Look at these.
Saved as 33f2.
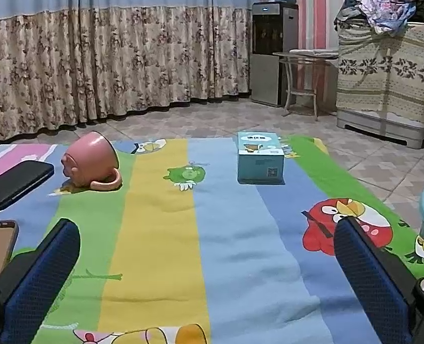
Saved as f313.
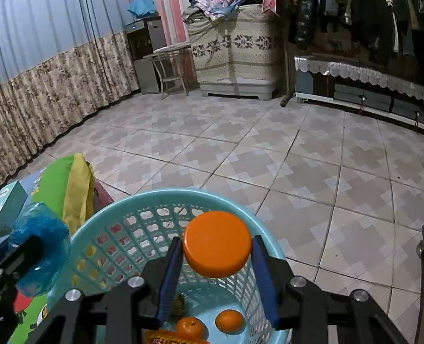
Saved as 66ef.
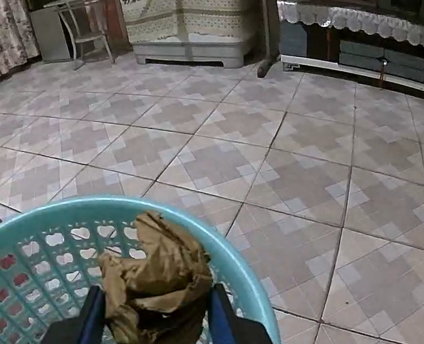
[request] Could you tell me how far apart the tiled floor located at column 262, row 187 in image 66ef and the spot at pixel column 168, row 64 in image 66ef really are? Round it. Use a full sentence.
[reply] From the tiled floor located at column 262, row 187 in image 66ef to the spot at pixel column 168, row 64 in image 66ef it is 1.3 metres.
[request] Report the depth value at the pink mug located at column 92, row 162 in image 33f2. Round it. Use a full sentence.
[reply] Along the camera's viewing axis, the pink mug located at column 92, row 162 in image 33f2 is 0.5 metres out.
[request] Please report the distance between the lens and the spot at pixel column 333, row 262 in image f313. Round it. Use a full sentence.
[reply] The spot at pixel column 333, row 262 in image f313 has a depth from the camera of 0.6 metres.
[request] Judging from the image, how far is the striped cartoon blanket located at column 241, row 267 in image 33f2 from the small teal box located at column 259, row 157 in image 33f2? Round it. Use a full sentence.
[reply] The distance separating the striped cartoon blanket located at column 241, row 267 in image 33f2 and the small teal box located at column 259, row 157 in image 33f2 is roughly 0.2 metres.
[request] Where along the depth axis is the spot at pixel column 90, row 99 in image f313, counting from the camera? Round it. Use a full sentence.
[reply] The distance between the lens and the spot at pixel column 90, row 99 in image f313 is 2.3 metres.
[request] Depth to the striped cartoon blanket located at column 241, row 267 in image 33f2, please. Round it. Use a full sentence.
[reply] The camera depth at the striped cartoon blanket located at column 241, row 267 in image 33f2 is 0.3 metres.
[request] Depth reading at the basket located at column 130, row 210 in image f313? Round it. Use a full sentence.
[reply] The camera depth at the basket located at column 130, row 210 in image f313 is 0.3 metres.
